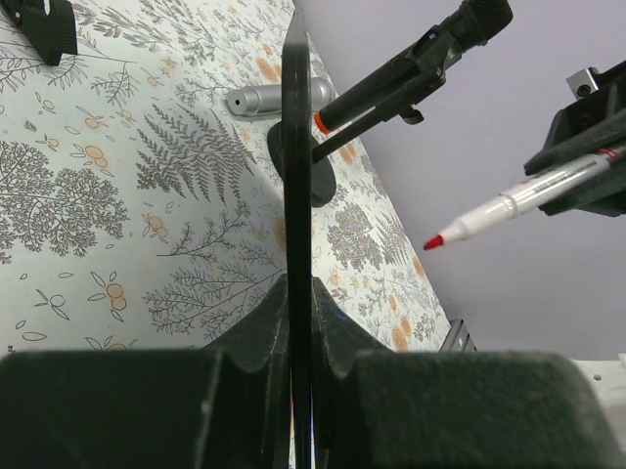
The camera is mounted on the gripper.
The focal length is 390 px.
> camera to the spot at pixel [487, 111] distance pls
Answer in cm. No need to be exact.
The camera is 66 cm from the spot at pixel [487, 111].
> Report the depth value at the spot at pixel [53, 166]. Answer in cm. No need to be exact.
23 cm or so.
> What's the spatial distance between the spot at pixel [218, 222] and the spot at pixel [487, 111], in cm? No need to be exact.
Somewhere around 56 cm.
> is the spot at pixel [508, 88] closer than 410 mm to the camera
no
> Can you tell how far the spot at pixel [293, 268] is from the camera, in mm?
Approximately 88 mm.
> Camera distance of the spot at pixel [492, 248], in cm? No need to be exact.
The camera is 69 cm from the spot at pixel [492, 248].
